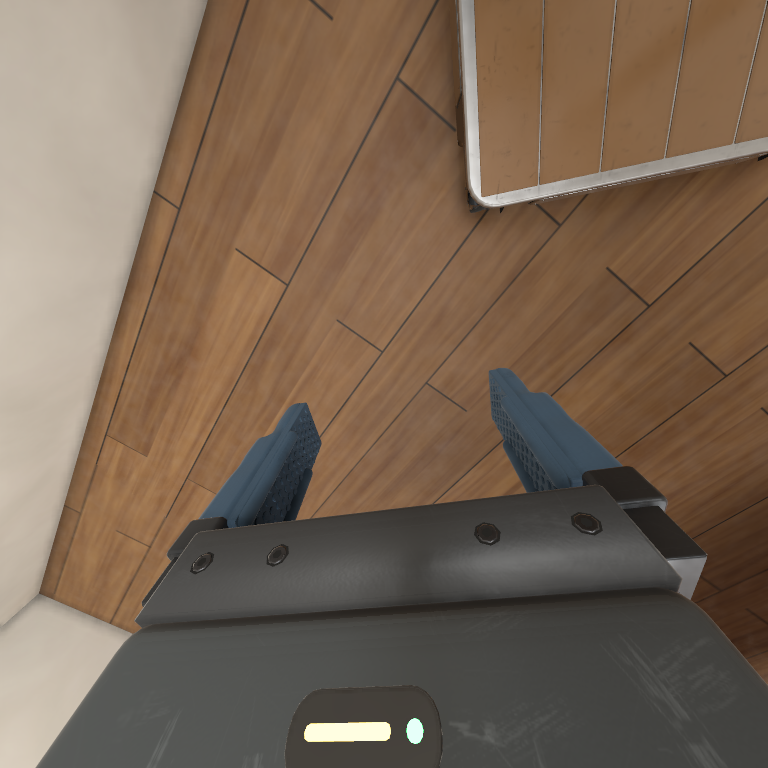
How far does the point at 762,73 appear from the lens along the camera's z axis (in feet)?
1.272

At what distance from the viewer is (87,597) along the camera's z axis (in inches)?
51.32

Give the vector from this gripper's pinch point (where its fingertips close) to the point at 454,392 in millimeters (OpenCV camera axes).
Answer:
(180, 9, 607)

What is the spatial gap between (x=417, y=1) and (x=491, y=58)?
227 millimetres

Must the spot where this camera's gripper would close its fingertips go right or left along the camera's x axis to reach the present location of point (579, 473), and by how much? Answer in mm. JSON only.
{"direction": "right", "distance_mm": 43}

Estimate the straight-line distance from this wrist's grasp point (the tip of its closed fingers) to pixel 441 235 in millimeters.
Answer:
586

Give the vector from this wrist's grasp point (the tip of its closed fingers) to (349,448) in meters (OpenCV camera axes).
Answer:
(-0.112, 0.180, 0.706)

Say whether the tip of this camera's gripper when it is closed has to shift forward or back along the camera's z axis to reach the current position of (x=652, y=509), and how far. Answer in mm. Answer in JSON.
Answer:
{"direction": "back", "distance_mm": 90}

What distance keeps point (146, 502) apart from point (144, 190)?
99.5 centimetres

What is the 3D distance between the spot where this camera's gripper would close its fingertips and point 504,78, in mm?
547

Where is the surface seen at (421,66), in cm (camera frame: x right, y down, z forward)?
(6.8, -57.4, 51.6)

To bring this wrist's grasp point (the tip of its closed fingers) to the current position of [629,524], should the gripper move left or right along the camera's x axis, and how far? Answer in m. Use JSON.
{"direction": "right", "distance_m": 0.036}

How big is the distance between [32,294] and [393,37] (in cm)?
81.3

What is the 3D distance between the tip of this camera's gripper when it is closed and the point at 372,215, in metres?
0.596

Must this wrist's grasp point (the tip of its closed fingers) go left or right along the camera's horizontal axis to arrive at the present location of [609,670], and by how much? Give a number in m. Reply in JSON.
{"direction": "right", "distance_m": 0.020}

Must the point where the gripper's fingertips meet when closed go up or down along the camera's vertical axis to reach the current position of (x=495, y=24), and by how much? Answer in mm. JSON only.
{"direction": "up", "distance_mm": 505}

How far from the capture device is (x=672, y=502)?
84.0 centimetres

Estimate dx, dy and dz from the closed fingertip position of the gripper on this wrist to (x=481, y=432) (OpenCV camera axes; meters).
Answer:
(0.265, 0.122, 0.648)

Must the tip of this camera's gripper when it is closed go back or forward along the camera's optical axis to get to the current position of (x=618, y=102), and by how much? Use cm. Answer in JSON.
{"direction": "forward", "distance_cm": 25.8}

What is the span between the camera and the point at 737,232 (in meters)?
0.573
